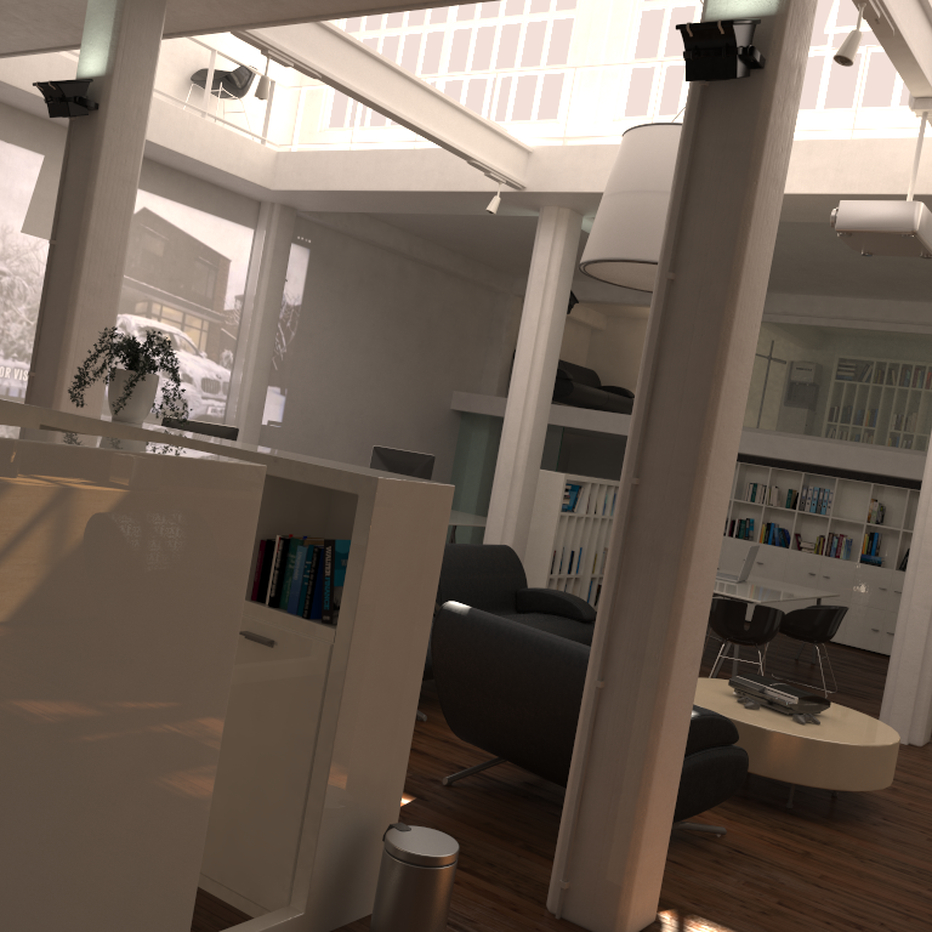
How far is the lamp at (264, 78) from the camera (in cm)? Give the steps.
Opposite edges: (269, 58), (259, 100)
True span ≈ 35.1 cm
Span in pixels = sqrt((269 - 259)^2 + (100 - 58)^2) = 43 px
Focal length ≈ 1080 px
Depth = focal length * true span / span in pixels = 1080 * 35.1 / 43 = 881.6 cm
